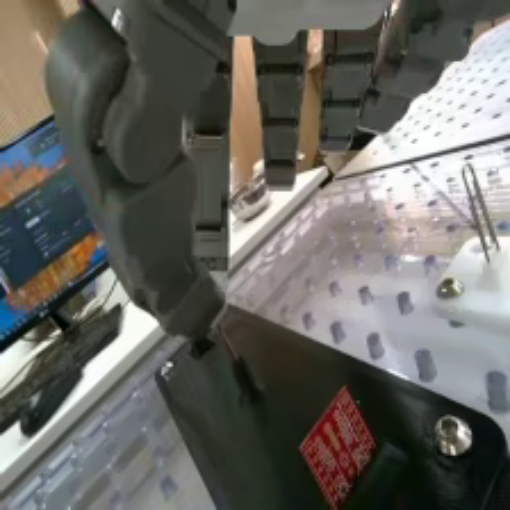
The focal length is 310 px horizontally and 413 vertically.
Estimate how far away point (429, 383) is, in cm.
11.3
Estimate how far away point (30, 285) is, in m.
0.781
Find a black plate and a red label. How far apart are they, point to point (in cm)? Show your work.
Black plate: at (290, 392), depth: about 13.6 cm
Red label: at (338, 447), depth: about 8.9 cm
Gap in the image plane: about 1.0 cm
Depth gap = 13.6 - 8.9 = 4.7 cm
Total distance = sqrt(gap in the image plane^2 + depth gap^2) = sqrt(1.0^2 + 4.7^2) = 4.8 cm
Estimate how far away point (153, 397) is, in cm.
22.4
